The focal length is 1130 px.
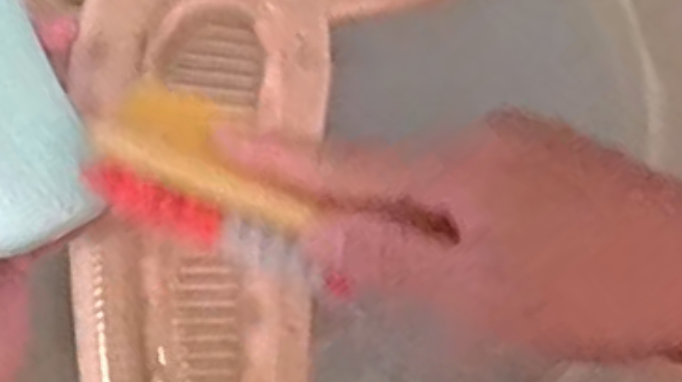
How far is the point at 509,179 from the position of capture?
31.8 centimetres

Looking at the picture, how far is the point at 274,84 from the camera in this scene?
19.77 inches

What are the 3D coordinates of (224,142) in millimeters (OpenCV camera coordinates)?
(-36, -15, 349)

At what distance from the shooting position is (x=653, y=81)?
0.541 m

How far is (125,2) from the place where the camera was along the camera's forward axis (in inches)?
19.10

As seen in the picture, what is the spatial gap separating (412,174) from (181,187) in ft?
0.235

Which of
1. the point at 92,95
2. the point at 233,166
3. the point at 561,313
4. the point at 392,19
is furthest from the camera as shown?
the point at 392,19

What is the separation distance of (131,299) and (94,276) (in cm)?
1.8

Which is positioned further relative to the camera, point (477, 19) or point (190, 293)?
point (477, 19)

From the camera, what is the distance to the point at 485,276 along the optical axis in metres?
0.307

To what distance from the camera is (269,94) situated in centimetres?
50.2

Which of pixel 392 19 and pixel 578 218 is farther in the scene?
pixel 392 19

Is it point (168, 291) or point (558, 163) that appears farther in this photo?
point (168, 291)

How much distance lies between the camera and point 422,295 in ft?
1.041

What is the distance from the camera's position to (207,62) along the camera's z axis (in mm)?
488

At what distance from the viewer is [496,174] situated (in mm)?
320

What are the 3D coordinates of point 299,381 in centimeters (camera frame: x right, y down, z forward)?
(-1.8, 8.2, 48.5)

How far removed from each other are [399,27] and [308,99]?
7.6 centimetres

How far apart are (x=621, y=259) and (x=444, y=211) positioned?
49 mm

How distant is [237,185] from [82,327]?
146mm

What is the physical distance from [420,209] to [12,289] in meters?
0.138

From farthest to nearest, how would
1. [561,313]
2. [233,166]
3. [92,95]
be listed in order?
1. [92,95]
2. [233,166]
3. [561,313]

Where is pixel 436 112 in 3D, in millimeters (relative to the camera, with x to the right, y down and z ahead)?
(47, -39, 565)
